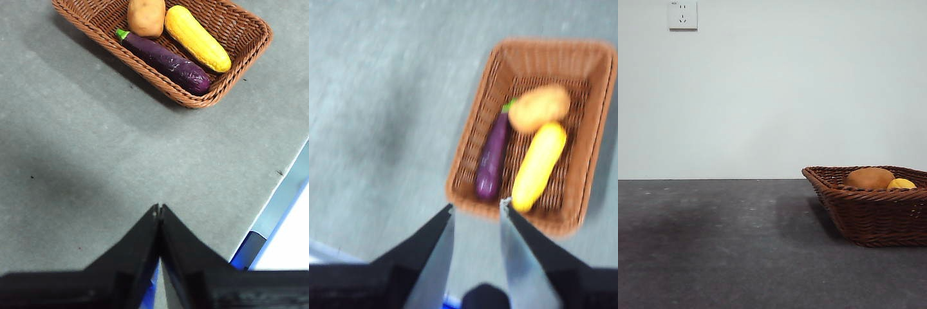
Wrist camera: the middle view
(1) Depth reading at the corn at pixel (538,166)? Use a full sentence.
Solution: The corn at pixel (538,166) has a depth from the camera of 39.8 cm.
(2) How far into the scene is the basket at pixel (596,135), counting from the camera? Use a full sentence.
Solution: From the viewpoint of this photo, the basket at pixel (596,135) is 37.7 cm away.
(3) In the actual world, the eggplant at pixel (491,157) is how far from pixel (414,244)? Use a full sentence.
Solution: The actual distance between the eggplant at pixel (491,157) and pixel (414,244) is close to 33.8 cm.
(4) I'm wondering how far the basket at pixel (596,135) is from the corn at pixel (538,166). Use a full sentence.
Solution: The corn at pixel (538,166) and the basket at pixel (596,135) sit about 8.6 cm from each other.
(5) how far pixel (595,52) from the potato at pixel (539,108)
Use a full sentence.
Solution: The distance of pixel (595,52) from the potato at pixel (539,108) is about 11.8 cm.
